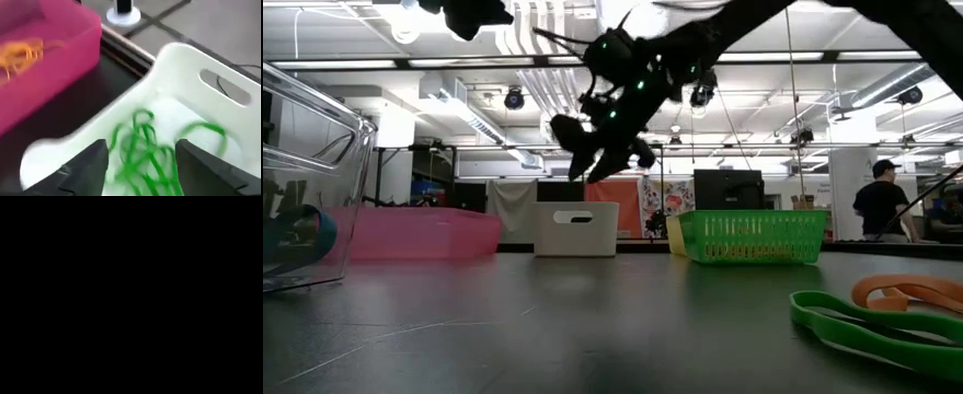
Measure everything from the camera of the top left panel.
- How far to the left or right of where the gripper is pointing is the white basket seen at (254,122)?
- 116 mm right
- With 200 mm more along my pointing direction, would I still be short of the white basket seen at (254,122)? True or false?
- False
